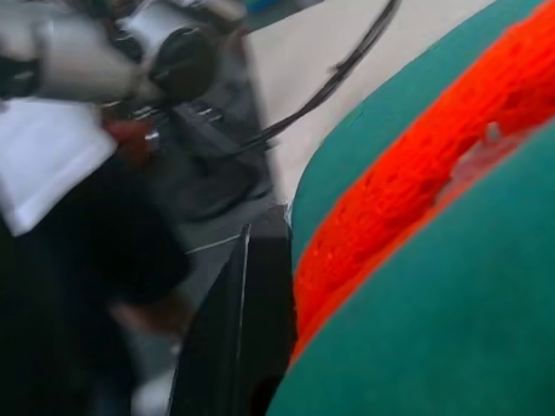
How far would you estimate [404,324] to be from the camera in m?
0.051

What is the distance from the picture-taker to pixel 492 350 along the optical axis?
0.046 metres

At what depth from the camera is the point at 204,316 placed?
0.072 m

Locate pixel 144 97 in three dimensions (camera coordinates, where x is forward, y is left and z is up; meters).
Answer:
(0.331, 0.093, 0.078)

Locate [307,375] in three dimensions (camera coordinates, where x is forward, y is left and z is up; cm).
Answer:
(5.9, -0.4, -2.0)

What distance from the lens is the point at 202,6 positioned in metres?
0.330

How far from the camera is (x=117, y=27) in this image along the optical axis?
32.0 cm

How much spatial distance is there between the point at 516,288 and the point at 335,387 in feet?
0.075

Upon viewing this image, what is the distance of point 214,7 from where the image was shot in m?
0.332

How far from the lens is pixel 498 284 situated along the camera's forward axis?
1.83 inches

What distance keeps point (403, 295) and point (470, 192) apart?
1.3 centimetres

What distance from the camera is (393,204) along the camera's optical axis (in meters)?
0.060

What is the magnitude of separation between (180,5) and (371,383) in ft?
1.082

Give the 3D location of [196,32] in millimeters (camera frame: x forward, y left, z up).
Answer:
(331, 57, 124)

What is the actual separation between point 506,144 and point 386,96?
0.071 feet

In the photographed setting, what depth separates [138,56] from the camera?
320mm
